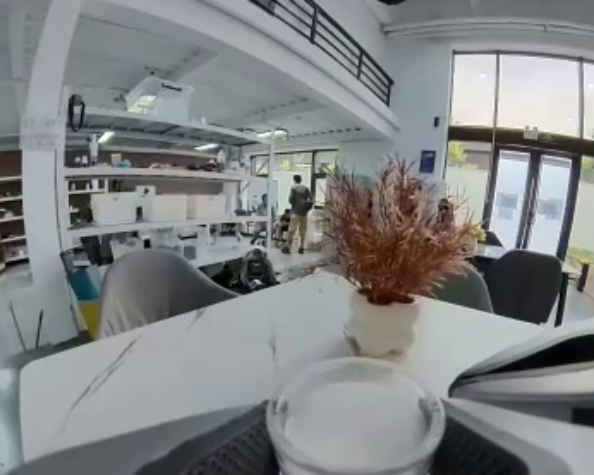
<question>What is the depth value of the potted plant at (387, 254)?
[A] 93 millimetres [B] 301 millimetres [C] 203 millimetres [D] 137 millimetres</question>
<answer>B</answer>
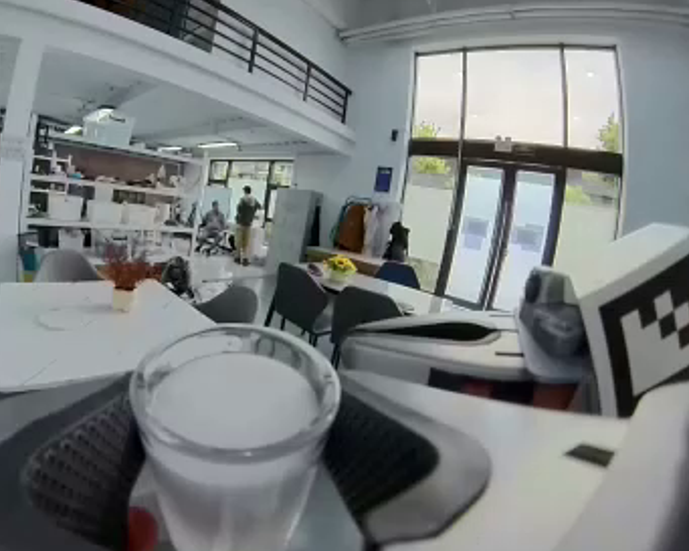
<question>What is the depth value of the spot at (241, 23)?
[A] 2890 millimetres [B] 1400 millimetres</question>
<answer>A</answer>
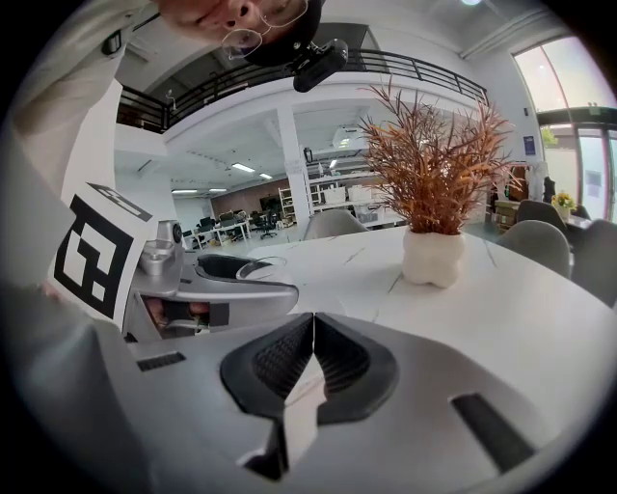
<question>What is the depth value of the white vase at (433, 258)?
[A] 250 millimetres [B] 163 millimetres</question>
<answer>B</answer>
